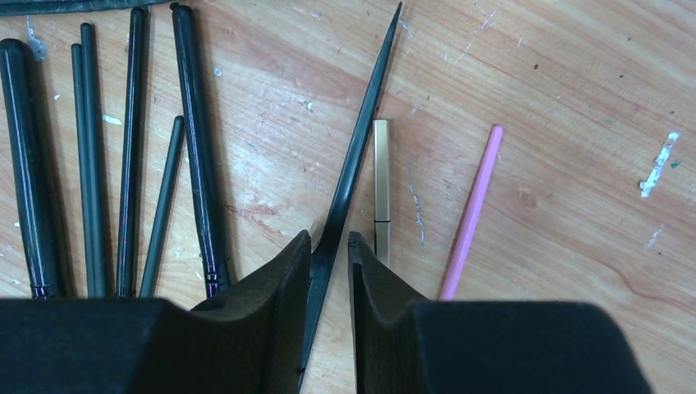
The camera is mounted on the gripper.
0.31 m: is pixel x=177, y=139 farther than that from the camera? Reply YES or NO. NO
depth of pixel x=478, y=272
Give it in metres. Roughly is fine. Digits only. 0.15
Range to pixel x=574, y=295 in metres? Roughly is fine. Digits only. 0.14
At what distance from the camera does pixel x=496, y=75 appear in metres? Roughly is fine. Digits only. 0.13
Camera-to-pixel x=421, y=188 range in metres? Roughly is fine. Digits only. 0.14
